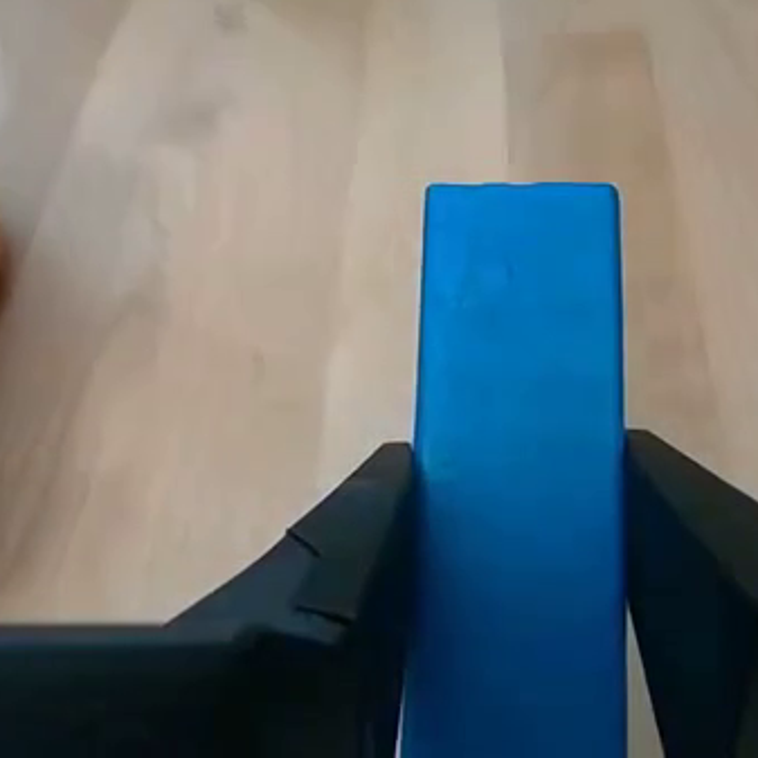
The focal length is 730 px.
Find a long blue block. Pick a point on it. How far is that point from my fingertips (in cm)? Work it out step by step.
Where the fingertips would meet: at (503, 487), depth ≈ 11.0 cm
Long blue block: at (516, 644), depth ≈ 9.2 cm
Forward = object depth − fingertip depth = 9.2 − 11.0 = -1.8 cm
Right of the fingertips ≈ 0.0 cm
Down from the fingertips ≈ 1.7 cm
Straight-line distance = √(forward² + right² + down²) = √((-1.8)² + 0.0² + 1.7²) = 2.5 cm
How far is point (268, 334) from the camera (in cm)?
19.1
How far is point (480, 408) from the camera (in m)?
0.099
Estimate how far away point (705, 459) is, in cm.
16.5
